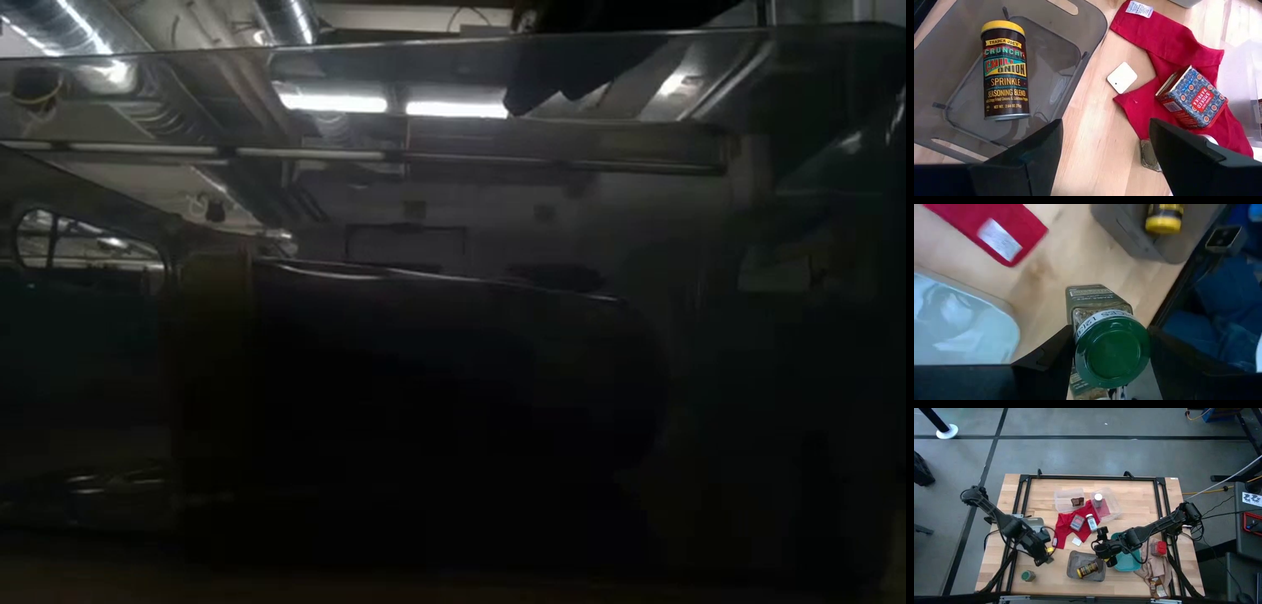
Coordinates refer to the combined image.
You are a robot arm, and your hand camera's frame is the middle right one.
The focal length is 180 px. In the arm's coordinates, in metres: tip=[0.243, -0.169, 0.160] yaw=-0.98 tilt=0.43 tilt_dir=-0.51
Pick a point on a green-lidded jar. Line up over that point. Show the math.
Green-lidded jar: at (1110, 348)
Going straight down, the gripper lands at: (1105, 334)
Error right in the picture ≈ -0.006 m (measured parallel to the ground, though from here the point appears right of the landing spot)
Error up in the picture ≈ -0.001 m
Picture right, in the arm's axes = (cos(yaw), sin(yaw)) = (cos(-0.98), sin(-0.98)) = (0.557, -0.830)
Picture up, in the arm's axes = (-sin(yaw), cos(yaw)) = (0.830, 0.557)
Move = error right × picture right + error up × picture up = -0.006 × (0.557, -0.830) + (-0.001) × (0.830, 0.557) = (-0.004, 0.004) m
Target = tip + move = (0.243, -0.169) + (-0.004, 0.004) = (0.239, -0.165) m
Distance to move = √((-0.004)² + 0.004²) = 0.006 m
Lined up before the move (within 0.02 m)? 0.006 < 0.02, so yes
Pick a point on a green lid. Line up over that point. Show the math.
Green lid: at (1083, 359)
Going straight down, the gripper lands at: (1105, 334)
Error right in the picture ≈ -0.020 m
Error up in the picture ≈ -0.006 m
Picture right, in the arm's axes = (cos(yaw), sin(yaw)) = (cos(-0.98), sin(-0.98)) = (0.557, -0.830)
Picture up, in the arm's axes = (-sin(yaw), cos(yaw)) = (0.830, 0.557)
Move = error right × picture right + error up × picture up = -0.020 × (0.557, -0.830) + (-0.006) × (0.830, 0.557) = (-0.016, 0.013) m
Target = tip + move = (0.243, -0.169) + (-0.016, 0.013) = (0.227, -0.156) m
Distance to move = √((-0.016)² + 0.013²) = 0.021 m
Lined up before the move (within 0.02 m)? 0.021 ≥ 0.02, so no
